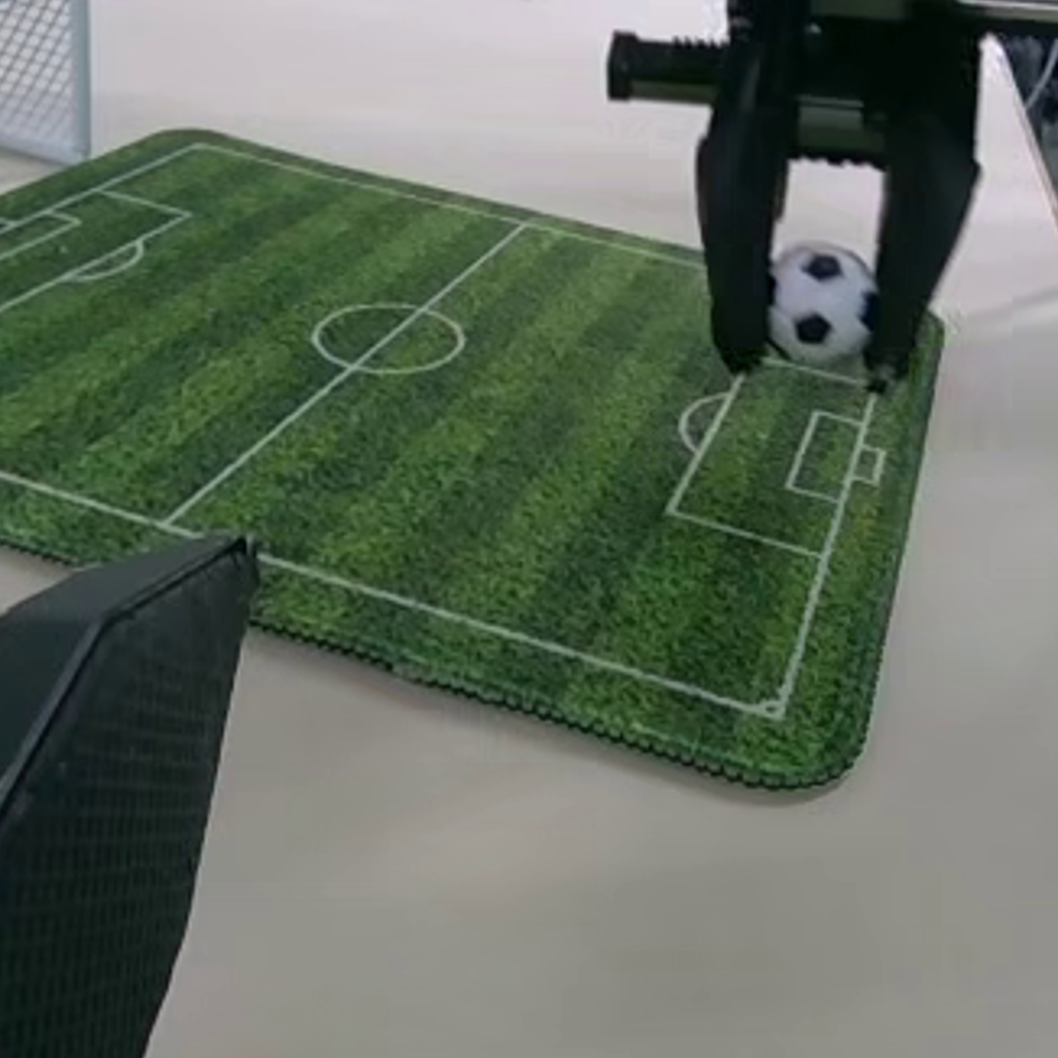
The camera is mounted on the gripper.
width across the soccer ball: 2cm.
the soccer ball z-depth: 25cm.
